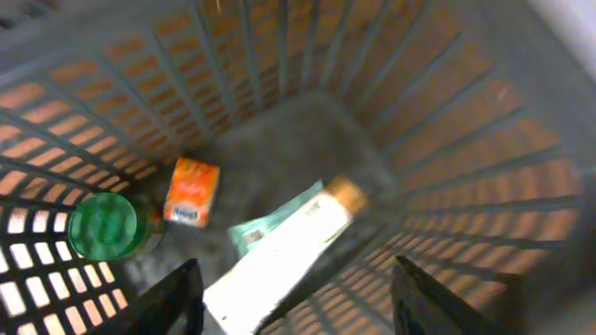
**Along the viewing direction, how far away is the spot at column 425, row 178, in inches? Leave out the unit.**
13.7

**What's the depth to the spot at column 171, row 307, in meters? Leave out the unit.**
0.073

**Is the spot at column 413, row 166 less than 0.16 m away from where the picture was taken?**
no

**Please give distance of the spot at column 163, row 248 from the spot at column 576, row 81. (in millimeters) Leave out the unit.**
411

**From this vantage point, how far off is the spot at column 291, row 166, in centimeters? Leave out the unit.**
40.4

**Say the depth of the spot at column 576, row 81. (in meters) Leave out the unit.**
0.173

